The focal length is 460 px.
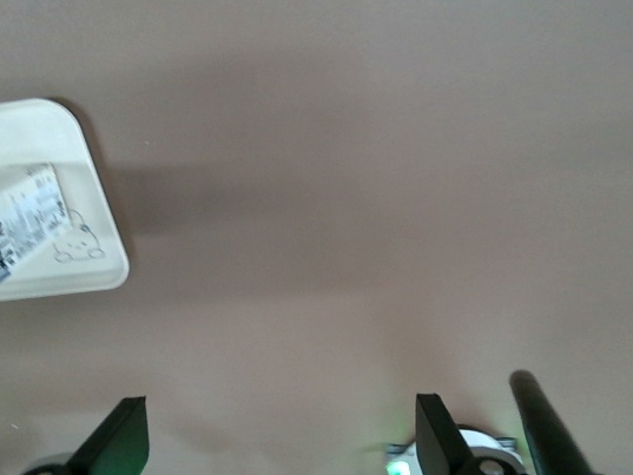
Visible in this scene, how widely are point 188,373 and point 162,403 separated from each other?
73 mm

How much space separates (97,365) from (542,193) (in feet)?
1.93

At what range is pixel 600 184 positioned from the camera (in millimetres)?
475

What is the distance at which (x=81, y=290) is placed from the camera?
1.763 ft

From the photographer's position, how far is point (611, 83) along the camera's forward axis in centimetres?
42.8

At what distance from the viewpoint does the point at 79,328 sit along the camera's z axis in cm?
57.3

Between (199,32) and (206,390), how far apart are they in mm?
450

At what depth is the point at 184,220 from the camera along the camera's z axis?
0.50 m

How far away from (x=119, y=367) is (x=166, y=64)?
400 mm

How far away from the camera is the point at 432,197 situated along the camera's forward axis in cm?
48.4

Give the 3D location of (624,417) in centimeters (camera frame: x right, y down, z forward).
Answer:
(42.6, 25.0, 63.1)

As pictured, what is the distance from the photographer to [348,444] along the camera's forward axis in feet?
2.19

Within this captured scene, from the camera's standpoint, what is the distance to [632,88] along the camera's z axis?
0.43 m

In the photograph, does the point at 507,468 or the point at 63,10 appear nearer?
the point at 507,468

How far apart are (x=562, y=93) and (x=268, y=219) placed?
317 millimetres

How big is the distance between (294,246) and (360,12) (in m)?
0.25

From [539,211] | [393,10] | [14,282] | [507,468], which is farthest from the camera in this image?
[14,282]

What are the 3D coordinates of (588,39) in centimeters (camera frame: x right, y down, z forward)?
(24.6, -17.9, 41.1)

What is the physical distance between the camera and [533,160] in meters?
0.46

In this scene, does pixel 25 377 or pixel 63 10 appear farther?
pixel 25 377

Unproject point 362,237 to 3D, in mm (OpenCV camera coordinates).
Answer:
(51, 0, 507)

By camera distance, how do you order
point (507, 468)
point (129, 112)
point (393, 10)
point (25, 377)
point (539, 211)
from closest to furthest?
point (507, 468)
point (393, 10)
point (129, 112)
point (539, 211)
point (25, 377)

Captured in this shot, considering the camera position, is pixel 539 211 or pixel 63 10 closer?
pixel 63 10
